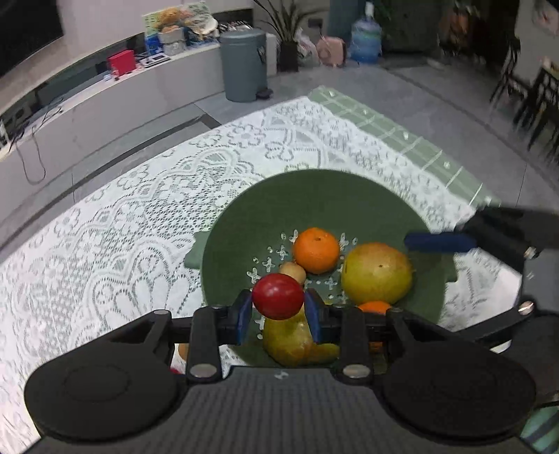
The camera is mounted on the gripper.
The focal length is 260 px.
What gripper opening do I need for the orange at [315, 248]? Measure in cm. 4.6 cm
Which one is less deep in the scene, the orange at [315, 248] or the tomato at [278, 297]? the tomato
Next, the distance between the green bowl at [251, 238] and the tomato at [278, 297]. Measure in cm. 11.9 cm
